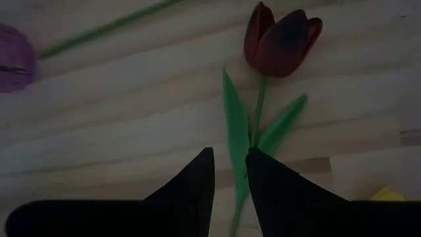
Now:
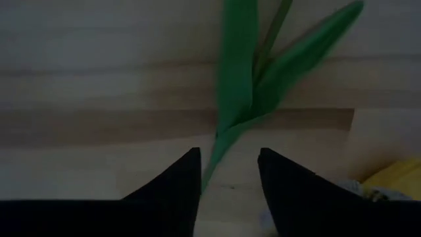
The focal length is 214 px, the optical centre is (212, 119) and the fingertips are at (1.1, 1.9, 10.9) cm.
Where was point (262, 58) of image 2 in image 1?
[254, 133]
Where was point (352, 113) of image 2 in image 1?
[328, 160]
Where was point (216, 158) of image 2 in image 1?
[239, 205]
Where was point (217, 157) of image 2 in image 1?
[240, 204]
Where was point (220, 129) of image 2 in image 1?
[237, 182]
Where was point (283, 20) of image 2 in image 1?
[262, 109]
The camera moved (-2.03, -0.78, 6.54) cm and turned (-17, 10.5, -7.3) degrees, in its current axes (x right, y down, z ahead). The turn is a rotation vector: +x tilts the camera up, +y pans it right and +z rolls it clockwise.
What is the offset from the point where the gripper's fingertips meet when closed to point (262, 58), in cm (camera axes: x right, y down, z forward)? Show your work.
In image 1: (254, 133)
Lens distortion: small
With the camera's turn undone = (254, 133) rotated by (17, -10.5, 7.3) degrees = (217, 72)
Parallax in x = 217 - 262 = -45 px
Pixels from centre = 217 - 212 = 5 px
Depth = (focal length * move right - pixels from centre * move ahead) / parallax = (214 * (-2.03) - 5 * 6.54) / (-45) = (-434.42 - 32.7) / (-45) = -467.12 / (-45) = 10.4 cm
Right of the camera = (x - centre x) * depth / focal length = (262 - 212) * 10.4 / 214 = 2.4 cm
Down from the camera = (y - centre y) * depth / focal length = (58 - 119) * 10.4 / 214 = -3.0 cm
From the fingertips = (right, down, depth) - fingertips = (2.4, -3.0, 10.4) - (1.1, 1.9, 10.9) = (1.3, -4.9, -0.5) cm
Would closing now pinch that exact spot? no
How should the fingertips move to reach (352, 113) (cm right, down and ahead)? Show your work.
In image 1: (328, 160)
Lens distortion: small
With the camera's turn undone = (328, 160) rotated by (17, -10.5, 7.3) degrees = (278, 106)
Parallax in x = 278 - 352 = -74 px
Pixels from centre = 278 - 212 = 66 px
Depth = (focal length * move right - pixels from centre * move ahead) / parallax = (214 * (-2.03) - 66 * 6.54) / (-74) = (-434.42 - 431.64) / (-74) = -866.06 / (-74) = 11.7 cm
Right of the camera = (x - centre x) * depth / focal length = (352 - 212) * 11.7 / 214 = 7.7 cm
Down from the camera = (y - centre y) * depth / focal length = (113 - 119) * 11.7 / 214 = -0.3 cm
From the fingertips = (right, down, depth) - fingertips = (7.7, -0.3, 11.7) - (1.1, 1.9, 10.9) = (6.6, -2.2, 0.8) cm
Would closing now pinch that exact spot? no
